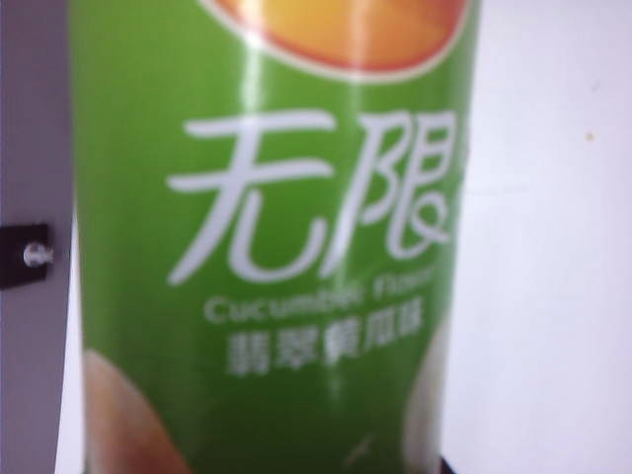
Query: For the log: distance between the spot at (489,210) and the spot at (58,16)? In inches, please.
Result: Around 28.3 in.
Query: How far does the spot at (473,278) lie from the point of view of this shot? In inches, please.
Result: The camera is 8.7 in from the spot at (473,278).
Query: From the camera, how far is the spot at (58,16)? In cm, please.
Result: About 66.0 cm from the camera.
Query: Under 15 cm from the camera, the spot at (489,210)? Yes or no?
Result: No.
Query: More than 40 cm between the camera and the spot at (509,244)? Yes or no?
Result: No.
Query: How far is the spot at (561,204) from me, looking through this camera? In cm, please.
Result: It's 21.2 cm away.
